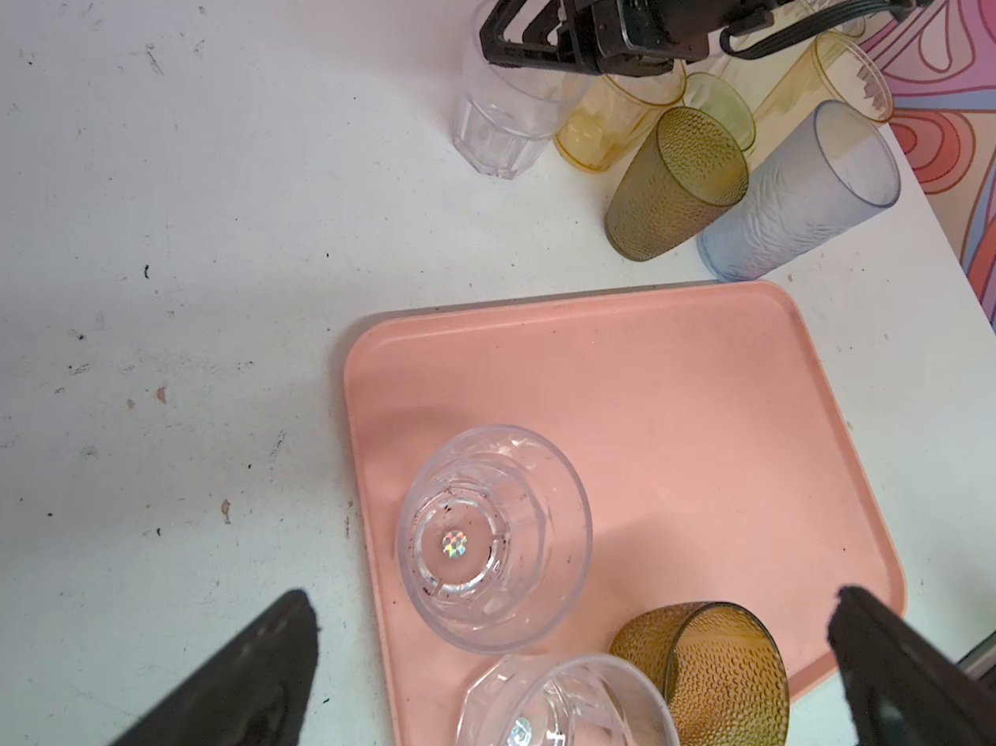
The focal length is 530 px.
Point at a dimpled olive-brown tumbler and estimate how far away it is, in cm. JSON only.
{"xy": [682, 185], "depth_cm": 34.1}
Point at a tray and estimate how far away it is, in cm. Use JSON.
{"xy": [677, 390], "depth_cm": 39.7}
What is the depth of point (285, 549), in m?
0.26
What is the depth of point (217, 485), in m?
0.26
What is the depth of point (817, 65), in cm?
40.1
